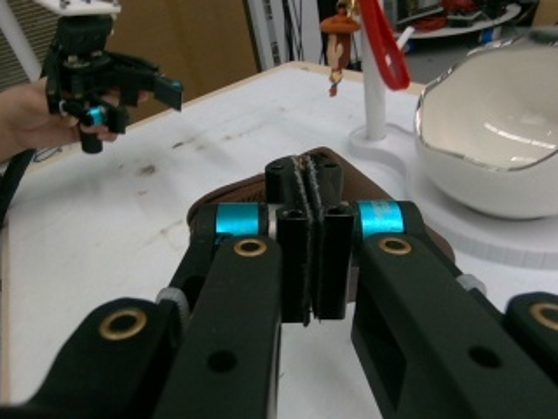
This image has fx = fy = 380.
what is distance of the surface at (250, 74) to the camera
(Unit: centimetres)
Approximately 212.0 centimetres
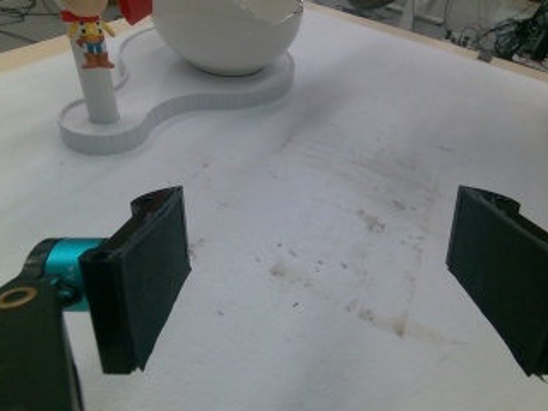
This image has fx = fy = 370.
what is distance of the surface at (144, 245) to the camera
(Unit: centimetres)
Approximately 7.5 centimetres
